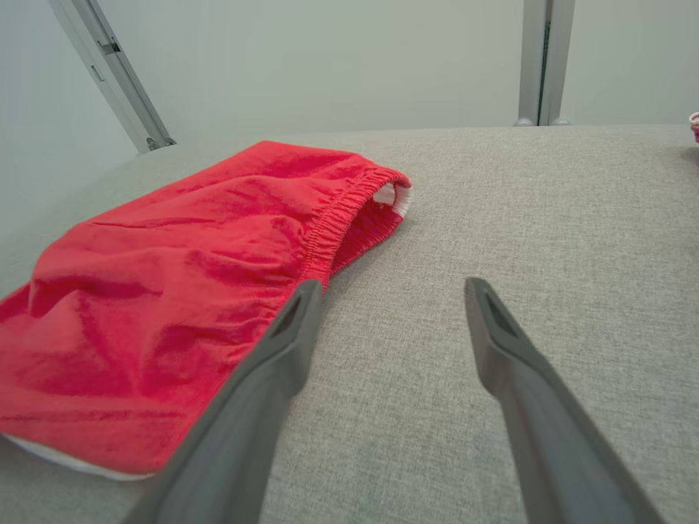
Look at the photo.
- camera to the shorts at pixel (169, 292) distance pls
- around 18.2 centimetres
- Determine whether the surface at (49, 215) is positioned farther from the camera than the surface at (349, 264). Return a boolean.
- true
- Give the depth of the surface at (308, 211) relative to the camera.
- around 21.0 centimetres
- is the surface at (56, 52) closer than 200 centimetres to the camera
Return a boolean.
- true
